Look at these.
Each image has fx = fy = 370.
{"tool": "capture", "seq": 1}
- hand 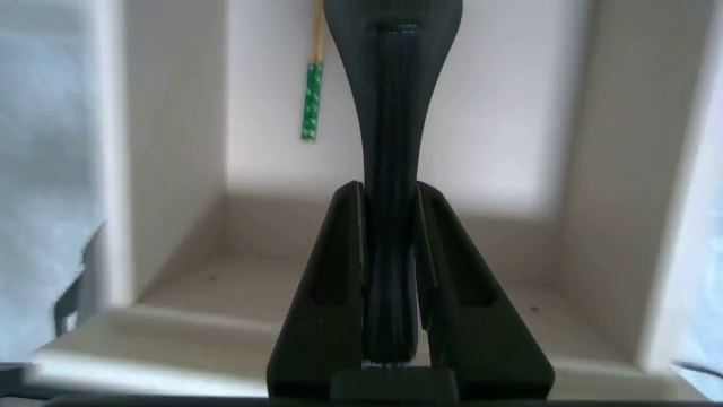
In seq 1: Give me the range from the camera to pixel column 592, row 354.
25.0 cm

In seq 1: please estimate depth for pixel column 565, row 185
34.9 cm

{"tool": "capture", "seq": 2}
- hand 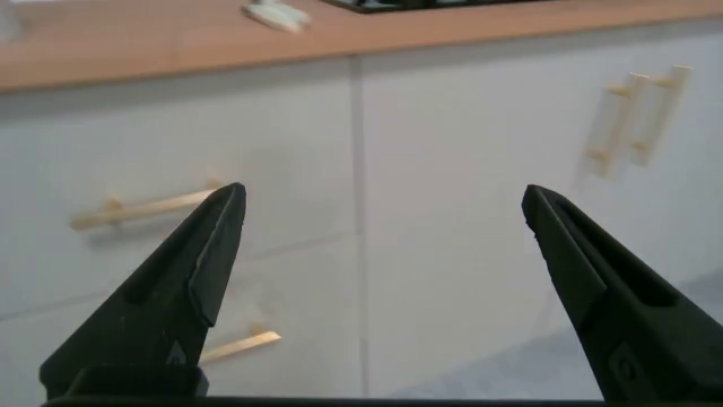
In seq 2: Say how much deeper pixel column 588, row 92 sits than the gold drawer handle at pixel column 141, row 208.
13.5 cm

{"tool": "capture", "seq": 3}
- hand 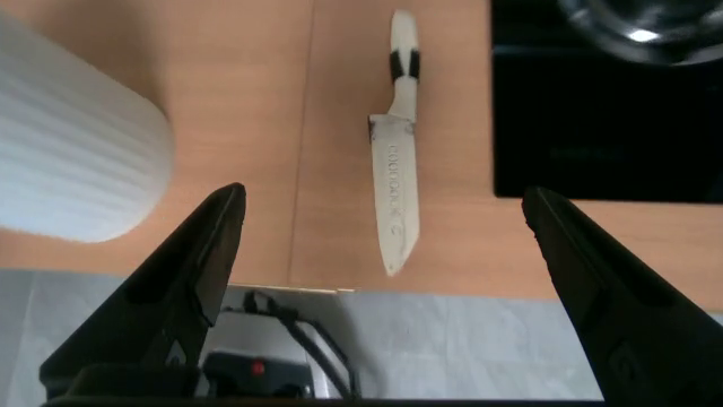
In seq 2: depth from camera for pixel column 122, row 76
27.9 cm

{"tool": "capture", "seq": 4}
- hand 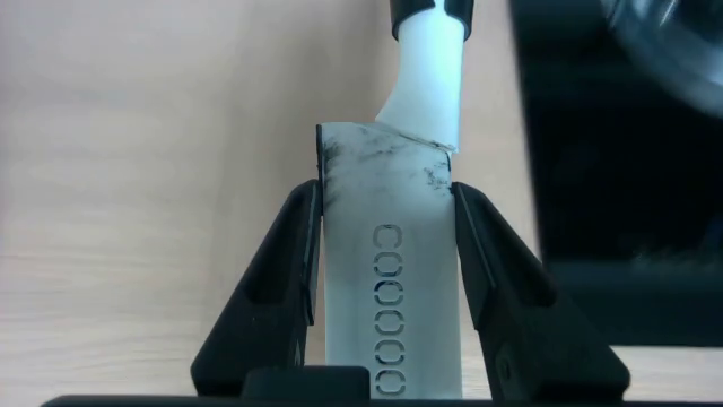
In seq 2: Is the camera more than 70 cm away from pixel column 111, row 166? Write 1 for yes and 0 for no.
0

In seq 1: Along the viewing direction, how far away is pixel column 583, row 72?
32.6 cm

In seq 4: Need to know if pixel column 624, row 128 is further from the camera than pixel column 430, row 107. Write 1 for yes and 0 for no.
1

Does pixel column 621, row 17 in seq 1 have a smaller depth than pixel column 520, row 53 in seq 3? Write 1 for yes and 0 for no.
1

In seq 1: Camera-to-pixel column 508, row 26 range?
33.1 cm

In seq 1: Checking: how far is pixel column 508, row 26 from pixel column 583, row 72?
7.8 cm

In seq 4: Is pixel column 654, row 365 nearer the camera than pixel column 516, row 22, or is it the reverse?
pixel column 654, row 365

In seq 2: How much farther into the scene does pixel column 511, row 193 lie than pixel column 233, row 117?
20.6 cm

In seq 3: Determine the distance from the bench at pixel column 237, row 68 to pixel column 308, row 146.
12.9 cm

